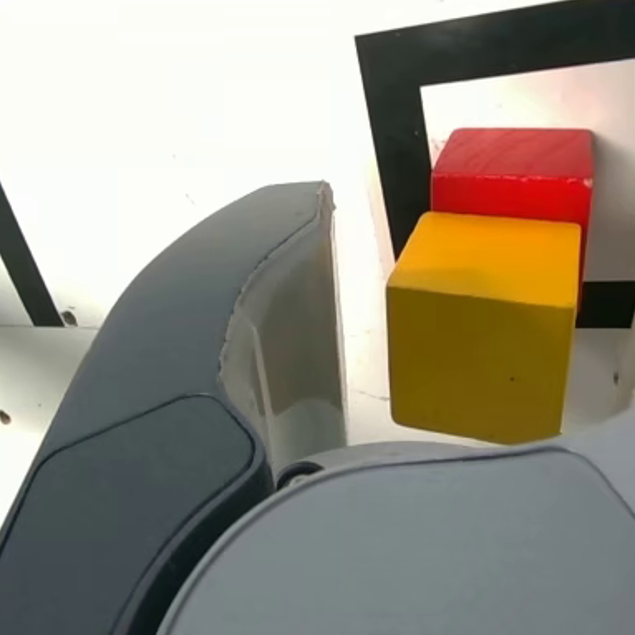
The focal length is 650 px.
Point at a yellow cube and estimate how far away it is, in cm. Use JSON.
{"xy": [483, 287], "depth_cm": 14.1}
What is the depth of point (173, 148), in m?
0.241
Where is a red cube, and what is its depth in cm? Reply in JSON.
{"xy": [523, 173], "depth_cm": 16.3}
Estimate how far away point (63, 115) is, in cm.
25.0
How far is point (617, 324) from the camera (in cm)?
21.4
